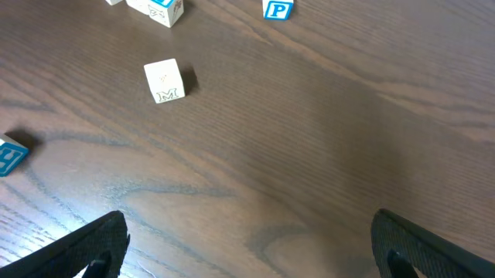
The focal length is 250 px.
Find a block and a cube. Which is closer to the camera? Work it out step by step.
Block: pixel (162, 72), depth ≈ 23.9 cm
Cube: pixel (160, 11), depth ≈ 27.0 cm
Comparison: 23.9 < 27.0
Closer: block
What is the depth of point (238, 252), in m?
0.230
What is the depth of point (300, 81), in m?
0.293
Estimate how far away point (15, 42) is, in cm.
25.6
